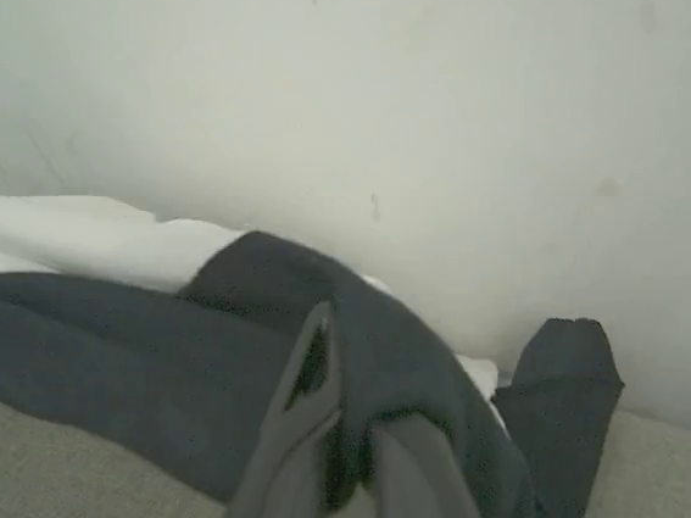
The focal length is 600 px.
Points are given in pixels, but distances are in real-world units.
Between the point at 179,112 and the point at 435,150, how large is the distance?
0.158 metres

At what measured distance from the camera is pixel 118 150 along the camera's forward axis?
0.407 metres

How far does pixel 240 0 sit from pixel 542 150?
0.567 feet

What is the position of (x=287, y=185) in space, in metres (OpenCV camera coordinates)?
(-0.038, -0.047, 0.385)

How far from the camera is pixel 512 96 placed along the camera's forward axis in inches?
11.56

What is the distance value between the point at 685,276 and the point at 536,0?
189 millimetres

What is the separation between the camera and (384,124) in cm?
32.8

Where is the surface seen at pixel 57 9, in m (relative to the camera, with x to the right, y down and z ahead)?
(-0.163, -0.142, 0.336)

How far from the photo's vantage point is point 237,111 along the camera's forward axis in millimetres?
353

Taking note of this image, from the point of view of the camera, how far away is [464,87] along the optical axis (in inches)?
11.70

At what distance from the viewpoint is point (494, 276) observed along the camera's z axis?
389mm

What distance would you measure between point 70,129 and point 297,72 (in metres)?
0.184

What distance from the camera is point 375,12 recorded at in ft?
0.928

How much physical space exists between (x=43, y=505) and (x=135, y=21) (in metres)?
0.244

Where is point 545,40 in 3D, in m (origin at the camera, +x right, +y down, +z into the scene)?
(0.091, -0.099, 0.268)

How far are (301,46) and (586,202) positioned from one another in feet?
0.576

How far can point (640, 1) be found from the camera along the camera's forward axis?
0.801 feet

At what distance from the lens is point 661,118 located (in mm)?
279

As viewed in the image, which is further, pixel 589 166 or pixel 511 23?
pixel 589 166
